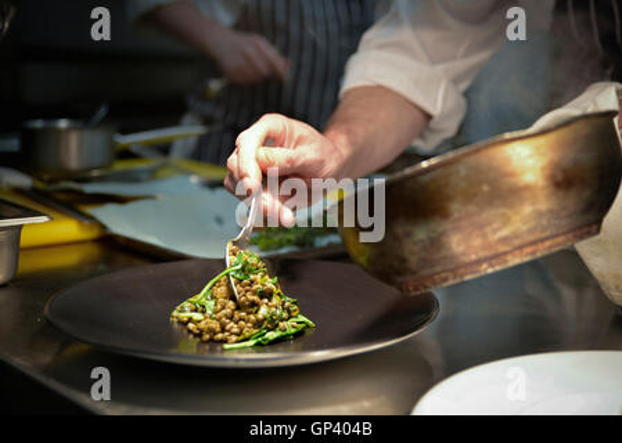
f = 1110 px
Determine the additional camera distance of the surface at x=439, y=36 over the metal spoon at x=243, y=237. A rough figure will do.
About 304 mm.

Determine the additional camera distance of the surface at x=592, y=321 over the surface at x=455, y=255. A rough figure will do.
About 176 mm.

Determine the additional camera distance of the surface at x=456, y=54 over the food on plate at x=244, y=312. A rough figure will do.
About 415 mm.

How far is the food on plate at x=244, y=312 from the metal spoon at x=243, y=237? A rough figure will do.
About 111 mm.

